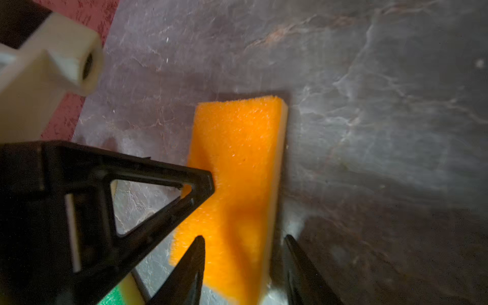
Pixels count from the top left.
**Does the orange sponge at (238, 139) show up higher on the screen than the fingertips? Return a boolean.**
True

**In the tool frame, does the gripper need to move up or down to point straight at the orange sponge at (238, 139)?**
Up

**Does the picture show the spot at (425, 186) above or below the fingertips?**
Above

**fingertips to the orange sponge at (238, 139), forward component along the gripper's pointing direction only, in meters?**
~0.045 m

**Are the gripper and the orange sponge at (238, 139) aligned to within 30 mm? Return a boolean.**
False

